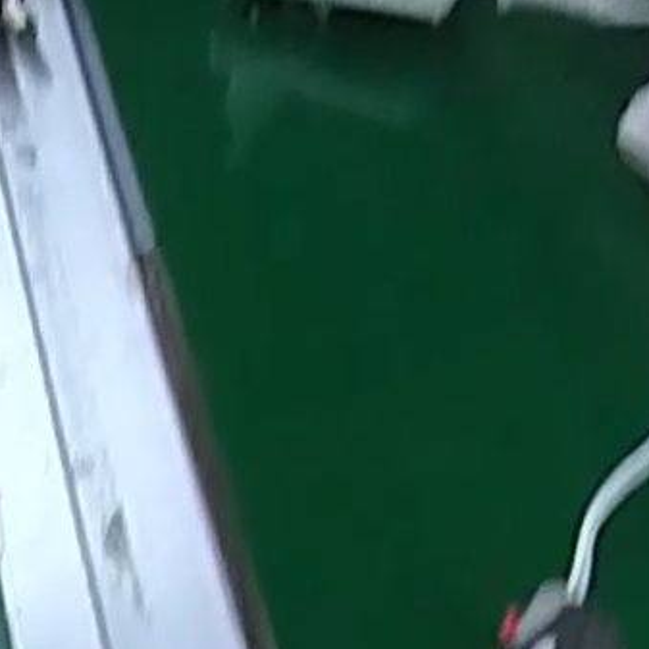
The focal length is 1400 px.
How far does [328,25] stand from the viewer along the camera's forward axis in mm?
365

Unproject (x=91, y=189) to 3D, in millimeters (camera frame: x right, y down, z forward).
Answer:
(-52, -30, 315)

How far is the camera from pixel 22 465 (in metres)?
0.258

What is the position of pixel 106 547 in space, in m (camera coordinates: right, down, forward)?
(-0.041, 0.042, 0.260)

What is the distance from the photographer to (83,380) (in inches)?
11.14

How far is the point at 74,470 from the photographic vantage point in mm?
272

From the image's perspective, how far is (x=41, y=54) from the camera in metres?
0.329

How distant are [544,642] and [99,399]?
0.100 meters

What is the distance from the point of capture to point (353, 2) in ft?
1.172

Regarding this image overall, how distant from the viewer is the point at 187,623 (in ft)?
0.818

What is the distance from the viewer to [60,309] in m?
0.291

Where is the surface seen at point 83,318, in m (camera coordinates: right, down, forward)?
(-0.050, -0.001, 0.290)

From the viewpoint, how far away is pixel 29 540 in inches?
9.75
